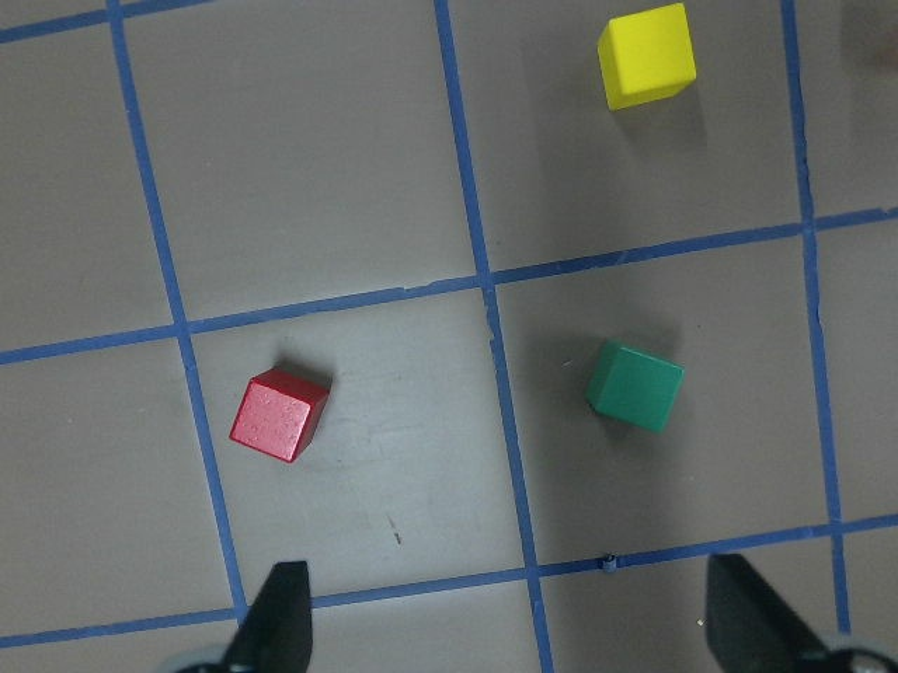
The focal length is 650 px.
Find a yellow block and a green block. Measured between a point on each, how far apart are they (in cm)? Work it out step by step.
Yellow block: at (647, 59), depth ≈ 42.5 cm
Green block: at (634, 384), depth ≈ 45.1 cm
Offset in the image plane ≈ 21.5 cm
Depth offset = 45.1 - 42.5 = 2.6 cm
Total distance = √(offset in the image plane² + depth offset²) = √(21.5² + 2.6²) = 21.7 cm
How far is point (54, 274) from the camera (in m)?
0.507
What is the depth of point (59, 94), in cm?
48.9
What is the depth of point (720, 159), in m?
0.479
